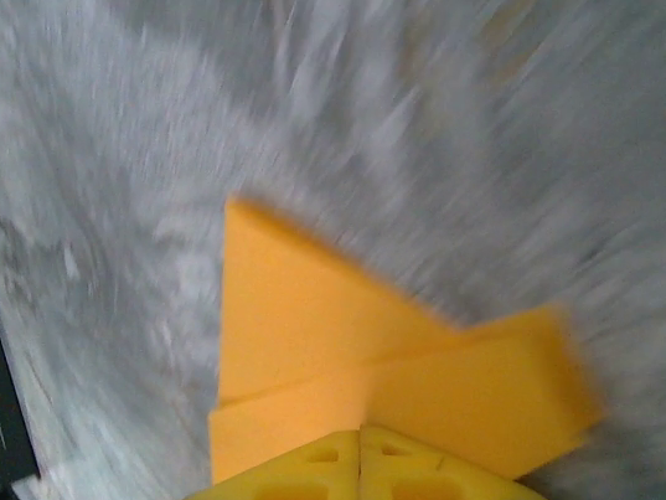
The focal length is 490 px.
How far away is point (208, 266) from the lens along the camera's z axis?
13.0cm

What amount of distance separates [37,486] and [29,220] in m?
0.433

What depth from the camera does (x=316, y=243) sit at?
9.4 centimetres

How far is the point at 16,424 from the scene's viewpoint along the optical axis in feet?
1.658

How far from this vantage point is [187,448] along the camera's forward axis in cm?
17.1

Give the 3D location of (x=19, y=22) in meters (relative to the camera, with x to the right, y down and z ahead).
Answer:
(-0.135, -0.098, 0.217)

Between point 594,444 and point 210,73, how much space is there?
103 millimetres

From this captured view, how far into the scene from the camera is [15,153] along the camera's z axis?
0.902 feet

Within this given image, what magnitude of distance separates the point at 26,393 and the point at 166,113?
44.5 centimetres

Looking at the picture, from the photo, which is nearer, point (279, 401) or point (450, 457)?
point (450, 457)

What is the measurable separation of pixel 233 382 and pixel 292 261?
1.92 inches

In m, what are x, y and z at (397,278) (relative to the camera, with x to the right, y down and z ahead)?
(0.011, 0.005, 0.080)

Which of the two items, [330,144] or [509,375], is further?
[330,144]

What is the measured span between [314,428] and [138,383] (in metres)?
0.121

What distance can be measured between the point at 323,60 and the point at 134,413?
184 mm

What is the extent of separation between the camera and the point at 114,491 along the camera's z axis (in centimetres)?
27.1

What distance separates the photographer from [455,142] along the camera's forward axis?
6.7 centimetres

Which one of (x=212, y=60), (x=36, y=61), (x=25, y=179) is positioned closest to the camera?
(x=212, y=60)

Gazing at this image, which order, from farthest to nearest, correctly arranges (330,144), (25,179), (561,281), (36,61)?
(25,179) → (36,61) → (330,144) → (561,281)

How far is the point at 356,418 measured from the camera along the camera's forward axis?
0.301 feet

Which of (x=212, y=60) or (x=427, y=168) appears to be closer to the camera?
(x=427, y=168)

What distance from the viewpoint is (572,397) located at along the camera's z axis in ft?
0.198

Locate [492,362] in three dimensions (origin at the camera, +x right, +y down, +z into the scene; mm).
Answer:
(23, 16, 68)
